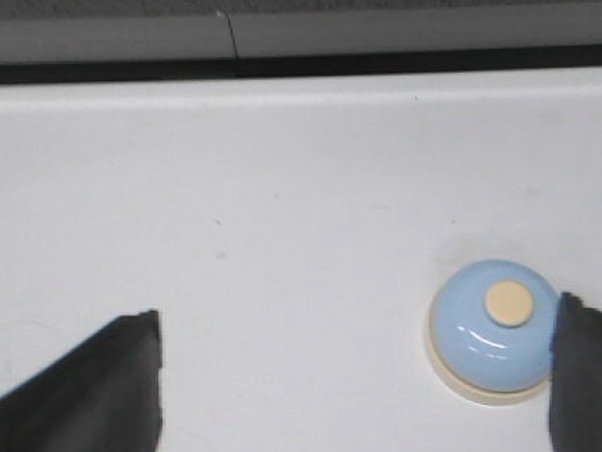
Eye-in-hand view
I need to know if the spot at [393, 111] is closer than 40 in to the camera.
yes
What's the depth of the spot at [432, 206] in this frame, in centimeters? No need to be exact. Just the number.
36
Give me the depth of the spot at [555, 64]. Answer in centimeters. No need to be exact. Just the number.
40
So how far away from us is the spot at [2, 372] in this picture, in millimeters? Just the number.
336
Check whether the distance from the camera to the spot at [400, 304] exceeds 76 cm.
no
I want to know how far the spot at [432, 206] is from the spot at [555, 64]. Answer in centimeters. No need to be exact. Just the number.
12
